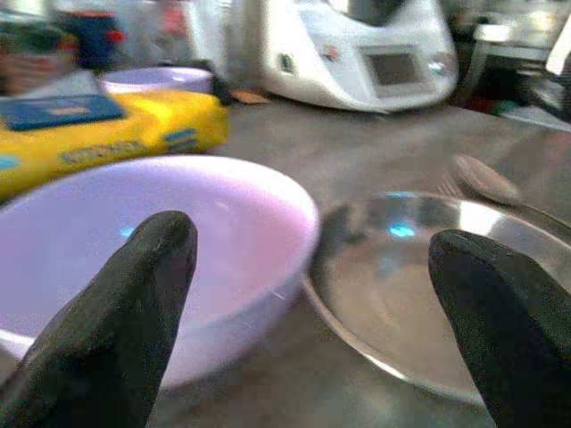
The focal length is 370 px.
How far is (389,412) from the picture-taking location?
14.5 centimetres

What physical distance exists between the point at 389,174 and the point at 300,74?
0.242 metres

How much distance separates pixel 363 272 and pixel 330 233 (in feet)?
0.099

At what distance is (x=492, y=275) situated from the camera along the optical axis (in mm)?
73

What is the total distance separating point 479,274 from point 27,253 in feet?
0.540

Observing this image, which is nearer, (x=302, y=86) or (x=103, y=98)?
(x=103, y=98)

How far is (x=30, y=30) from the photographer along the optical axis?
15.78 inches

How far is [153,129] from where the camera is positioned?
0.316 m

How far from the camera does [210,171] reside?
0.210 meters

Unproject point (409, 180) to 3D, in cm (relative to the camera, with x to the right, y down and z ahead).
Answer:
(11.5, -3.1, 34.1)

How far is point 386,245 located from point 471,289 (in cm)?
15.3

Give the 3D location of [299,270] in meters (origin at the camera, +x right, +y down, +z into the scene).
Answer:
(0.004, 0.021, 0.132)

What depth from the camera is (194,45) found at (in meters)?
0.563

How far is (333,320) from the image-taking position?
15.6 centimetres

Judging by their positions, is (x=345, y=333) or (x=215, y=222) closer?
(x=345, y=333)

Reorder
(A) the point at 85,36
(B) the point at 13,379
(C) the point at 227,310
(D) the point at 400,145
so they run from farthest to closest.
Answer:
1. (A) the point at 85,36
2. (D) the point at 400,145
3. (C) the point at 227,310
4. (B) the point at 13,379

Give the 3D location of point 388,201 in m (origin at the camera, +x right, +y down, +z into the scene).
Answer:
(0.068, -0.008, 0.245)

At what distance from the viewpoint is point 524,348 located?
0.209ft

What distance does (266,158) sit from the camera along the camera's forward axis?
38.8cm

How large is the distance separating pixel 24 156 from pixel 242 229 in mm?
180

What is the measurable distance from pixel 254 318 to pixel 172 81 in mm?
470

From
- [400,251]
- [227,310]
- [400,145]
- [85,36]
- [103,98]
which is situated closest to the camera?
[227,310]

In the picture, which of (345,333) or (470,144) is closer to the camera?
(345,333)
